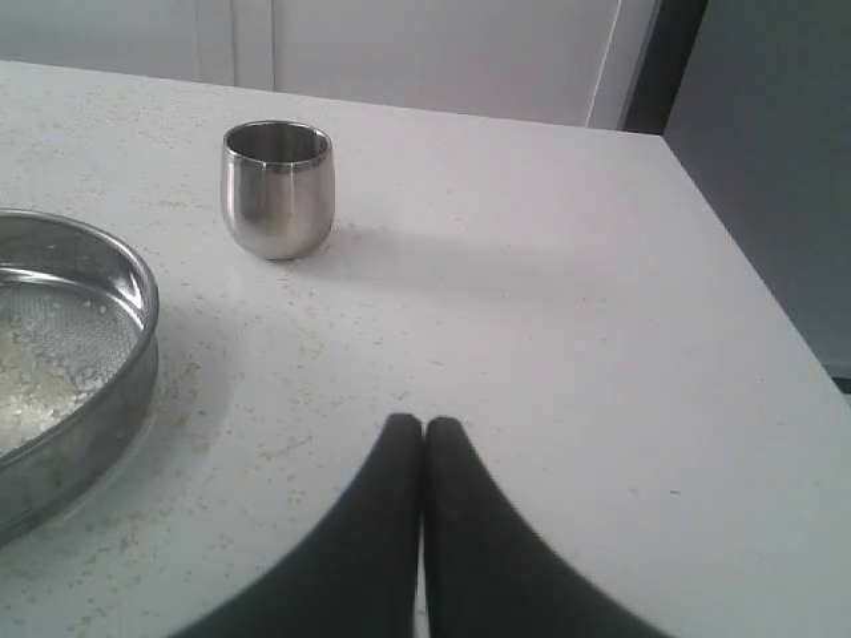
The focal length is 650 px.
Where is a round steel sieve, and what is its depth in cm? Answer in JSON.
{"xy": [60, 374], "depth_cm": 34.4}
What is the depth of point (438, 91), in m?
1.07
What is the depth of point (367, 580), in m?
0.07
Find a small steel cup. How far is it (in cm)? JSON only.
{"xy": [277, 186], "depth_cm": 41.0}
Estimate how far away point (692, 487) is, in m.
0.33
